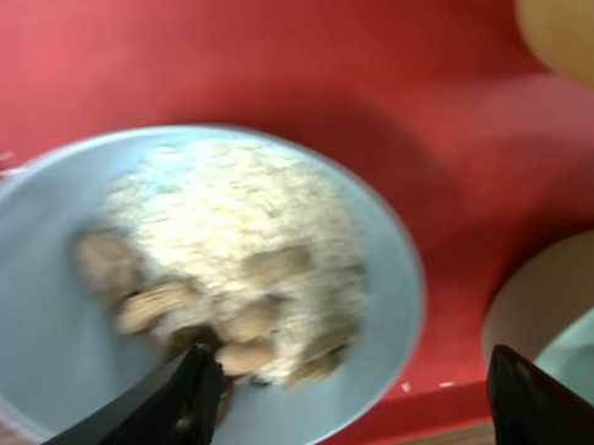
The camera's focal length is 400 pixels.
<question>Tool tip moves 30 mm along its heading. Still short of the bowl near (x=50, y=364) afterwards?</question>
<answer>No</answer>
<question>For this frame, decide whether the end effector is aligned with the bowl near (x=50, y=364) to within 50 mm.</question>
<answer>No</answer>
